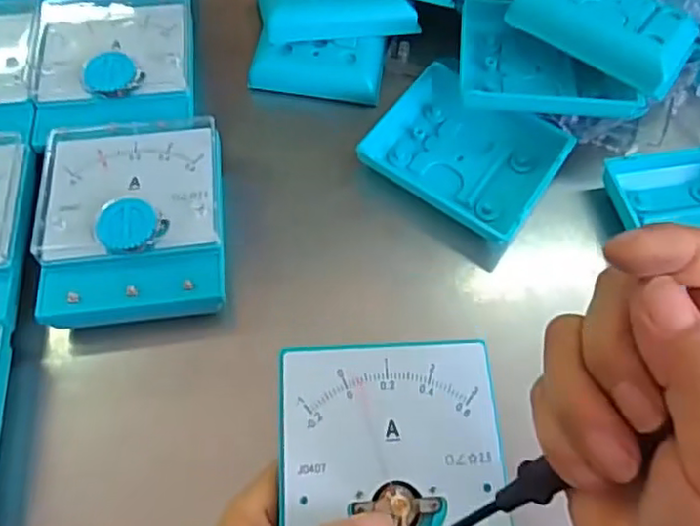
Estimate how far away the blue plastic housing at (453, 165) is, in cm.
41.1
